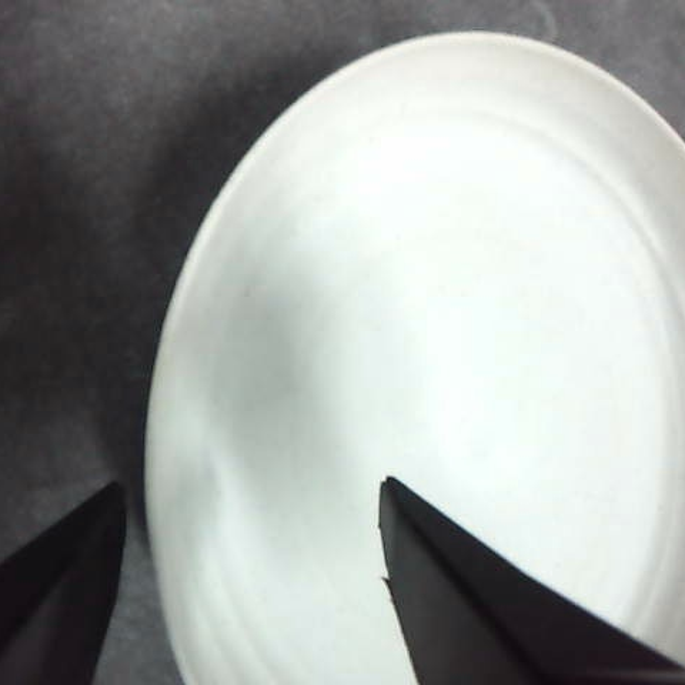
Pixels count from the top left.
Along the approach axis only, how far from the fingertips to the white plate at <438, 288>? No need to be exact.
3 inches from the fingertips.

Lateral shift needed to align the end effector with the white plate at <438, 288>? No need to be exact.
Maybe 2 inches right.

